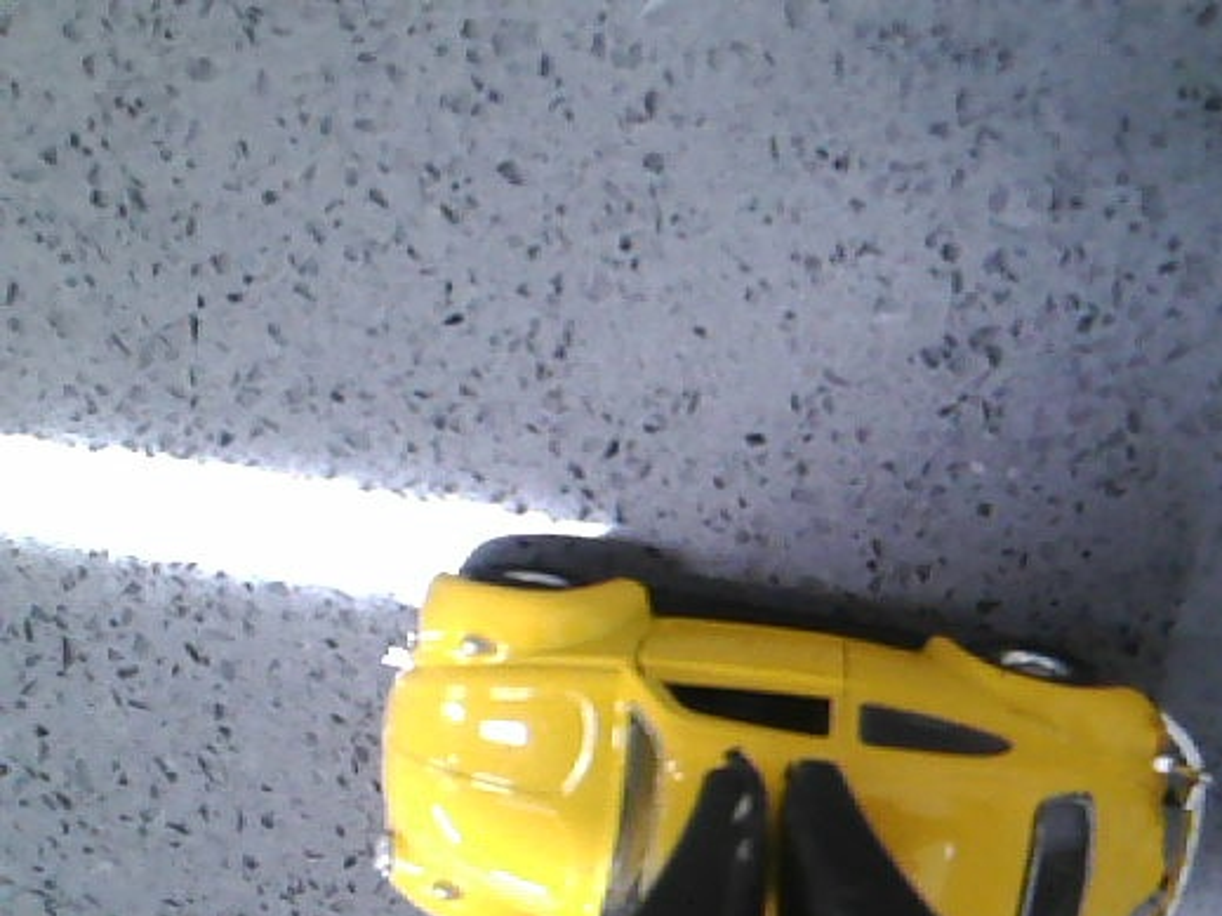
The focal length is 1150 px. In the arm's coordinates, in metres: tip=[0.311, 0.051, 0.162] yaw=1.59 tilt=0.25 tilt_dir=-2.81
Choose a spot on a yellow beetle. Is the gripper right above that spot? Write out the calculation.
Yellow beetle: at (561, 717)
Spot straight below the gripper: (792, 710)
Offset right in the image ≈ -0.027 m
Offset up in the image ≈ 0.008 m
Image right, in the arm's axes = (cos(yaw), sin(yaw)) = (cos(1.59), sin(1.59)) = (-0.019, 1.000)
Image up, in the arm's axes = (-sin(yaw), cos(yaw)) = (-1.000, -0.019)
Move = offset right * image right + offset up * image up = -0.027 * (-0.019, 1.000) + 0.008 * (-1.000, -0.019) = (-0.007, -0.027) m
Target = tip + move = (0.311, 0.051) + (-0.007, -0.027) = (0.304, 0.024) m
Distance to move = sqrt((-0.007)^2 + (-0.027)^2) = 0.028 m
Lined up (within 0.02 m)? 0.028 >= 0.02, so no
